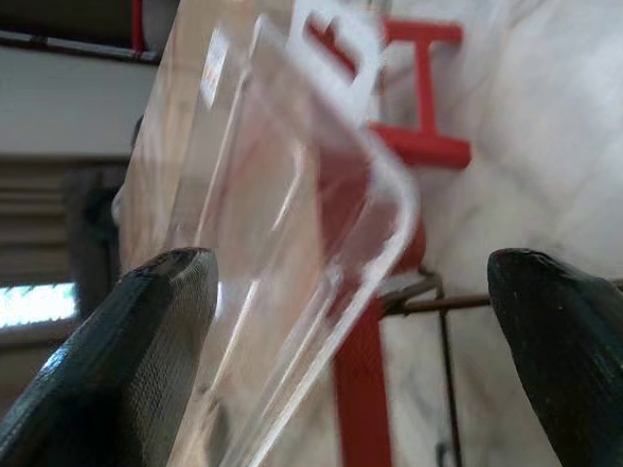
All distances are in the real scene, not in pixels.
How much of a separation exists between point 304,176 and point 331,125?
16 millimetres

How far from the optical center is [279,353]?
132 millimetres

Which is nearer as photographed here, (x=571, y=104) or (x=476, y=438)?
(x=571, y=104)

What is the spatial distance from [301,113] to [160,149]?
231 mm

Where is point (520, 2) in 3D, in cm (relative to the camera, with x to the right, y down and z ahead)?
(41.6, -45.9, 83.5)

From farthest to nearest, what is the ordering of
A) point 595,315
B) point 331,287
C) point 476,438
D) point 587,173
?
point 476,438 > point 587,173 > point 331,287 > point 595,315

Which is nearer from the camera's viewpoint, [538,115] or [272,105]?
[272,105]

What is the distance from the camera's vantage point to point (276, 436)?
5.27 inches

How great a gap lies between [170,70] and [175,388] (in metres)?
0.257

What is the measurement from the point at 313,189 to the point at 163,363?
0.065 meters

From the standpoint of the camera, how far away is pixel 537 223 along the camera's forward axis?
0.822 meters

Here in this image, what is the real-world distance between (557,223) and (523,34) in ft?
1.248

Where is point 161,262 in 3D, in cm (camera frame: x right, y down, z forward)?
(-3.0, 0.6, 8.7)

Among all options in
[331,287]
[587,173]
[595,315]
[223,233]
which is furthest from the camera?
[587,173]

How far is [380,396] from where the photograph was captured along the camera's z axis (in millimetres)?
123

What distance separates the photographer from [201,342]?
9.4 cm

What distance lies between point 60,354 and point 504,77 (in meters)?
0.975

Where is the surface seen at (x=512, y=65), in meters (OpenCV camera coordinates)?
(0.407, -0.342, 0.854)

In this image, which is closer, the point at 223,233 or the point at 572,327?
the point at 572,327

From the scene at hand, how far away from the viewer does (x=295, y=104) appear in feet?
0.409

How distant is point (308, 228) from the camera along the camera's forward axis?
118mm

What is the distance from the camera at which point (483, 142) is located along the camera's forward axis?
36.17 inches

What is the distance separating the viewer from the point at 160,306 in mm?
71
